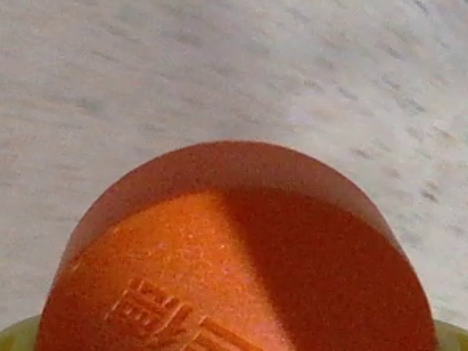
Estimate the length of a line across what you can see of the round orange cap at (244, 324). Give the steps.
Physical size: about 4.5 cm
Edge pixels: (40, 324), (432, 324)
Apparent size = 432 - 40 = 392 px
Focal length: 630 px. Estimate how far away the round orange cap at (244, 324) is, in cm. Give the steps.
Depth = focal length * physical size / apparent size = 630 * 4.5 / 392 = 7.2 cm
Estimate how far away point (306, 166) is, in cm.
7.9
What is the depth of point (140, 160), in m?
0.181
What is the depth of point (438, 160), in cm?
17.1
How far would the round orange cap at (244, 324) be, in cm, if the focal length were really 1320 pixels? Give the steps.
Depth = focal length * physical size / apparent size = 1320 * 4.5 / 392 = 15.2 cm
